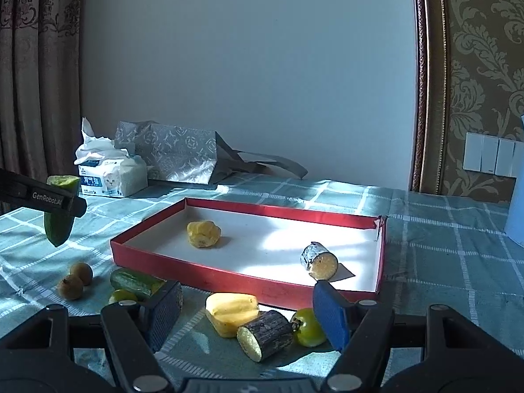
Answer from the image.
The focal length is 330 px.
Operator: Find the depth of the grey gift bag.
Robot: 71.8 cm
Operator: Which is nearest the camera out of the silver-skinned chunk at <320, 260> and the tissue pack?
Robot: The silver-skinned chunk
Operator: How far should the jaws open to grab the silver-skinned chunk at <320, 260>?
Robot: 4.5 cm
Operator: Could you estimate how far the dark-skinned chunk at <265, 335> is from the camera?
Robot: 24.0 cm
